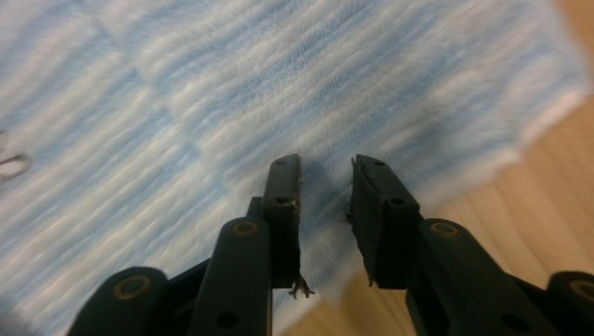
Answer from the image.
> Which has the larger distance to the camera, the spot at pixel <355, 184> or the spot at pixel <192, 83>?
The spot at pixel <192, 83>
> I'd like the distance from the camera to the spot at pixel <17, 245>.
128 mm
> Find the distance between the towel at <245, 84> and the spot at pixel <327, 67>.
35 mm
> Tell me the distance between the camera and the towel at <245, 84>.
128 mm
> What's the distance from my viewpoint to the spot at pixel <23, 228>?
128 mm
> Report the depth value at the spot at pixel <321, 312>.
132 mm
